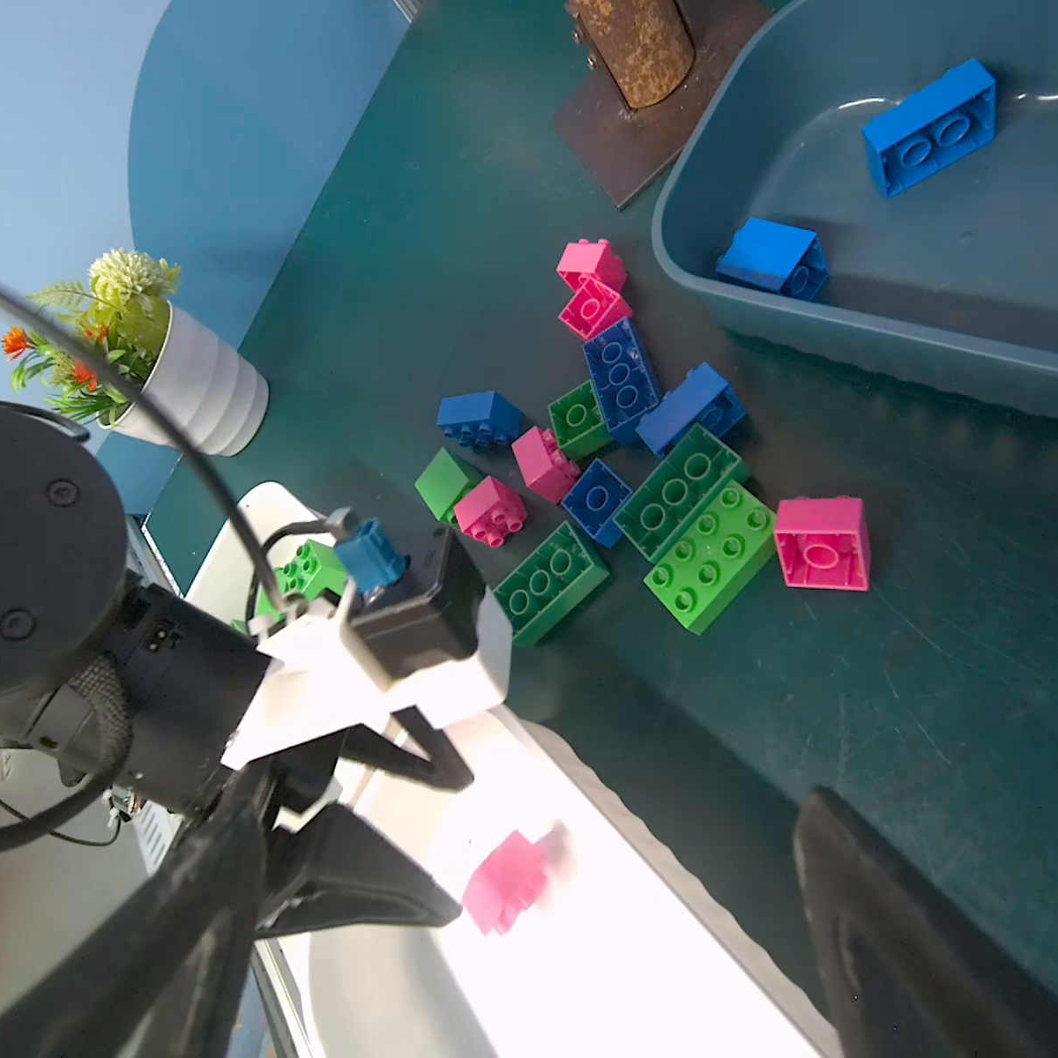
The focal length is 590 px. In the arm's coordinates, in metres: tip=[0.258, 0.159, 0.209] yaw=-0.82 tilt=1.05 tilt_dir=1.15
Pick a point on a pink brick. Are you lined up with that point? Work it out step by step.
Pink brick: at (550, 472)
Where the gripper would land if lowered straight down: (784, 807)
Offset right in the image ≈ -0.088 m
Offset up in the image ≈ 0.160 m
Image right, in the arm's axes = (cos(yaw), sin(yaw)) = (cos(-0.82), sin(-0.82)) = (0.682, -0.731)
Image up, in the arm's axes = (-sin(yaw), cos(yaw)) = (0.731, 0.682)
Move = offset right × image right + offset up × image up = -0.088 × (0.682, -0.731) + 0.160 × (0.731, 0.682) = (0.057, 0.173) m
Target = tip + move = (0.258, 0.159) + (0.057, 0.173) = (0.315, 0.332) m
Distance to move = √(0.057² + 0.173²) = 0.182 m
Lined up (within 0.02 m)? 0.182 ≥ 0.02, so no
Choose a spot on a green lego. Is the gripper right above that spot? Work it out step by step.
Green lego: at (720, 553)
Where the gripper would land if lowered straight down: (784, 807)
Offset right in the image ≈ -0.004 m
Offset up in the image ≈ 0.098 m
Image right, in the arm's axes = (cos(yaw), sin(yaw)) = (cos(-0.82), sin(-0.82)) = (0.682, -0.731)
Image up, in the arm's axes = (-sin(yaw), cos(yaw)) = (0.731, 0.682)
Move = offset right × image right + offset up × image up = -0.004 × (0.682, -0.731) + 0.098 × (0.731, 0.682) = (0.069, 0.070) m
Target = tip + move = (0.258, 0.159) + (0.069, 0.070) = (0.327, 0.229) m
Distance to move = √(0.069² + 0.070²) = 0.098 m
Lined up (within 0.02 m)? 0.098 ≥ 0.02, so no
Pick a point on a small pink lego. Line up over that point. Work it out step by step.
Small pink lego: at (821, 526)
Where the gripper would land if lowered straight down: (784, 807)
Offset right in the image ≈ 0.041 m
Offset up in the image ≈ 0.095 m
Image right, in the arm's axes = (cos(yaw), sin(yaw)) = (cos(-0.82), sin(-0.82)) = (0.682, -0.731)
Image up, in the arm's axes = (-sin(yaw), cos(yaw)) = (0.731, 0.682)
Move = offset right × image right + offset up × image up = 0.041 × (0.682, -0.731) + 0.095 × (0.731, 0.682) = (0.097, 0.035) m
Target = tip + move = (0.258, 0.159) + (0.097, 0.035) = (0.355, 0.194) m
Distance to move = √(0.097² + 0.035²) = 0.103 m
Lined up before moving (within 0.02 m)? 0.103 ≥ 0.02, so no
